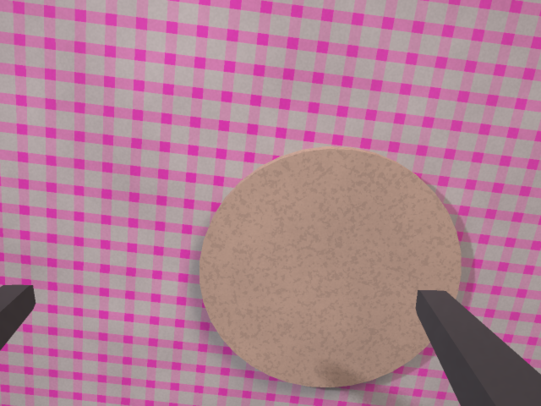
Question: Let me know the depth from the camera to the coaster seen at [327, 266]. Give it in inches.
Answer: approximately 7 in

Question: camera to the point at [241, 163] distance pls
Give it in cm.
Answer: approximately 16 cm

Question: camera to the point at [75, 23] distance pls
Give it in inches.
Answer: approximately 6 in

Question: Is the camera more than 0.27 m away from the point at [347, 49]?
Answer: no

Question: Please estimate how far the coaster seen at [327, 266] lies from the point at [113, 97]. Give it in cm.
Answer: approximately 9 cm

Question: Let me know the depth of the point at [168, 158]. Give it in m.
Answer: approximately 0.16 m

